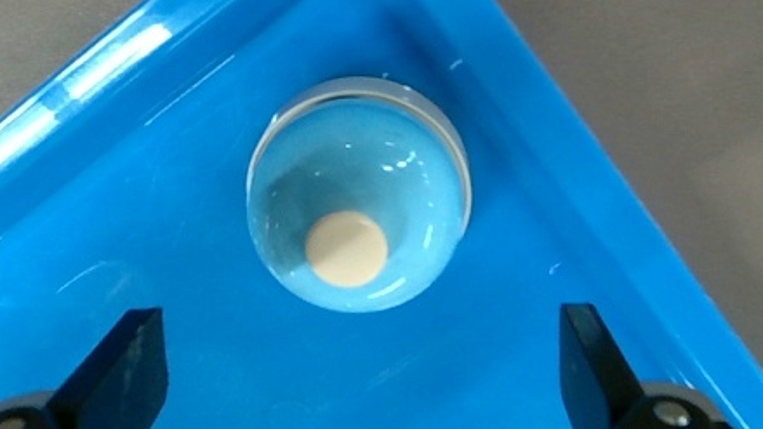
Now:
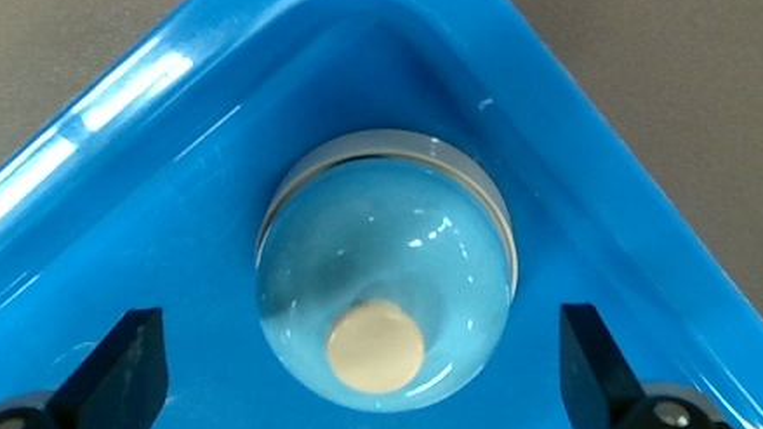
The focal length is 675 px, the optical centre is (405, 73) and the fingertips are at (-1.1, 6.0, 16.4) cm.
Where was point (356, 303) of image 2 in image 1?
[332, 213]
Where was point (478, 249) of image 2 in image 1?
[438, 178]
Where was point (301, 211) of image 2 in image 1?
[290, 138]
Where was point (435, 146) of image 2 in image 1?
[407, 93]
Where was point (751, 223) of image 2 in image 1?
[674, 172]
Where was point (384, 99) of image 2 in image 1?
[367, 51]
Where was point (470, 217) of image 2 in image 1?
[433, 152]
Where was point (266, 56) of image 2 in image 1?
[264, 9]
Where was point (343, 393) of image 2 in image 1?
[317, 286]
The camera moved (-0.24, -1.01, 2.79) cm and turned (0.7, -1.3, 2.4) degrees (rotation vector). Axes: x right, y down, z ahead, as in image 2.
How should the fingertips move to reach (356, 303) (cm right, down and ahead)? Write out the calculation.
In image 1: (332, 213)
Lens distortion: small
With the camera's turn undone = (332, 213) rotated by (-0.7, 1.3, -2.4) degrees = (353, 224)
Disparity in y = 224 − 303 = -79 px
Pixels from centre = 224 − 73 = 151 px
Depth = (focal length × move down − pixels from centre × move ahead) ÷ disparity = (675 × (-1.01) − 151 × 2.79) ÷ (-79) = (-681.75 − 421.29) ÷ (-79) = -1103.04 ÷ (-79) = 14.0 cm
Right of the camera = (x − centre x) × depth ÷ focal length = (356 − 405) × 14.0 ÷ 675 = -1.0 cm
Down from the camera = (y − centre y) × depth ÷ focal length = (303 − 73) × 14.0 ÷ 675 = 4.8 cm
From the fingertips = (right, down, depth) − fingertips = (-1.0, 4.8, 14.0) − (-1.1, 6.0, 16.4) = (0.1, -1.2, -2.4) cm
Between the fingers? maybe
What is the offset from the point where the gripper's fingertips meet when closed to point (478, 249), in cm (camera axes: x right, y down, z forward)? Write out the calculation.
In image 1: (438, 178)
Lens distortion: small
With the camera's turn undone = (438, 178) rotated by (-0.7, 1.3, -2.4) degrees = (458, 185)
Disparity in y = 185 − 249 = -64 px
Pixels from centre = 185 − 73 = 112 px
Depth = (focal length × move down − pixels from centre × move ahead) ÷ disparity = (675 × (-1.01) − 112 × 2.79) ÷ (-64) = (-681.75 − 312.48) ÷ (-64) = -994.23 ÷ (-64) = 15.5 cm
Right of the camera = (x − centre x) × depth ÷ focal length = (478 − 405) × 15.5 ÷ 675 = 1.7 cm
Down from the camera = (y − centre y) × depth ÷ focal length = (249 − 73) × 15.5 ÷ 675 = 4.0 cm
From the fingertips = (right, down, depth) − fingertips = (1.7, 4.0, 15.5) − (-1.1, 6.0, 16.4) = (2.8, -2.0, -0.9) cm
Between the fingers? no
